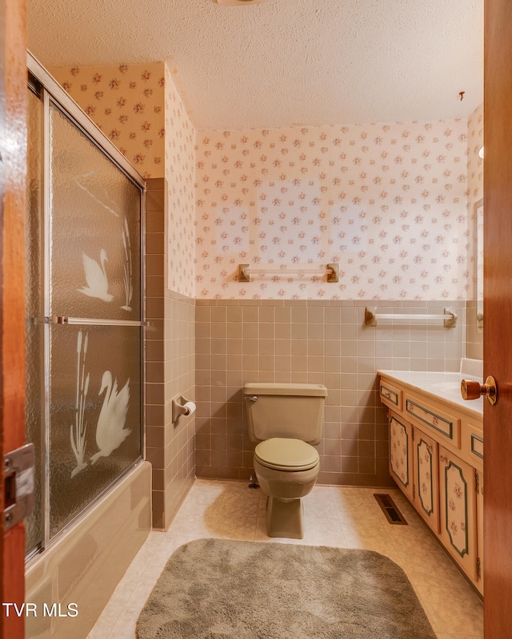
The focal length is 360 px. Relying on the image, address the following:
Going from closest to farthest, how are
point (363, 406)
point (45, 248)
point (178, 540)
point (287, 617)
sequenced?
point (45, 248), point (287, 617), point (178, 540), point (363, 406)

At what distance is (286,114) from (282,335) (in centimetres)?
147

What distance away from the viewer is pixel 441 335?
94.4 inches

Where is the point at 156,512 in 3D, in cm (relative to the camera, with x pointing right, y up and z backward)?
(-52, -102, -188)

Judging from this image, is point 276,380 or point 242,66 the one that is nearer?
point 242,66

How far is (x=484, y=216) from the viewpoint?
892mm

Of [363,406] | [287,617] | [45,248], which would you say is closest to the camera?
[45,248]

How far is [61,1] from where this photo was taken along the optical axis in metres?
1.54

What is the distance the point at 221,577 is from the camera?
1521mm

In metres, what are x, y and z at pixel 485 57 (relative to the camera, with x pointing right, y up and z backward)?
(0.56, 0.64, -0.87)

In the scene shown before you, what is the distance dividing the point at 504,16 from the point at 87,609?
6.75 ft

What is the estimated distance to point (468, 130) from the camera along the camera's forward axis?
7.80 feet

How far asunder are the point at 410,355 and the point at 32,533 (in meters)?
2.21

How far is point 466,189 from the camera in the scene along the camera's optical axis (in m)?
2.39

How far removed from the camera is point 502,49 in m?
0.77

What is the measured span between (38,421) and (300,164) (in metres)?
2.20

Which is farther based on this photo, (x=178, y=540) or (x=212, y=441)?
(x=212, y=441)

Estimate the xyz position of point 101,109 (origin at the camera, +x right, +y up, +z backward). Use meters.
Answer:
(-0.84, 1.14, -1.95)

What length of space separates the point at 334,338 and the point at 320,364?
204mm

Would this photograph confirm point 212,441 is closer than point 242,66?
No

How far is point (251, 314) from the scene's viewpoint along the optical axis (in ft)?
8.21

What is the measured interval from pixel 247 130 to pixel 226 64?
2.04 feet

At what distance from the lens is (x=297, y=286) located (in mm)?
2486
